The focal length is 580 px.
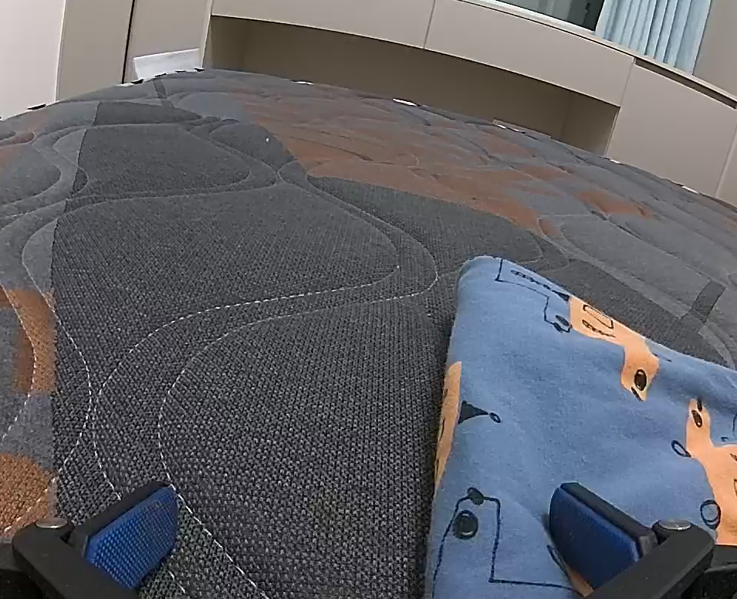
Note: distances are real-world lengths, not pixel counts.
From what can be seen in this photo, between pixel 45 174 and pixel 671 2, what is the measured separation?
2.41 metres

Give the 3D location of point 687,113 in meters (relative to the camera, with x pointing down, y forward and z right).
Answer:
(-0.661, 1.693, 1.080)

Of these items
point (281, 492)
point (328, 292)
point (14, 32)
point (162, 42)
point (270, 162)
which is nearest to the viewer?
point (281, 492)

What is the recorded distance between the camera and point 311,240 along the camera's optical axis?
1.177 feet

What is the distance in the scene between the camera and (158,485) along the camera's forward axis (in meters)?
0.13

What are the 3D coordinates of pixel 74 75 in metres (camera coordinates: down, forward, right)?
(-0.804, 1.720, -1.012)

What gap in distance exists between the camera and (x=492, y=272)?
0.25 m

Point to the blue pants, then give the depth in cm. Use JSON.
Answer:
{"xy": [571, 391], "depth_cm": 18.3}

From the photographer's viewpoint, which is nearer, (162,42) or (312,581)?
(312,581)

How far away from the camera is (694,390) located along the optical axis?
21.0 centimetres

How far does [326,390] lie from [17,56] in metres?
1.85

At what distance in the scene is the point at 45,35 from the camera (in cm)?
157.2

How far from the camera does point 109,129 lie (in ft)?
1.76

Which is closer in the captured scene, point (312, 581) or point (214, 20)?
point (312, 581)

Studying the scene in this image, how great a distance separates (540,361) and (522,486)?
0.192 feet

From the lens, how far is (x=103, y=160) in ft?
1.43

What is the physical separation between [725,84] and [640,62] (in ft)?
1.57

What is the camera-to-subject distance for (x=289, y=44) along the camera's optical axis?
1.99 metres
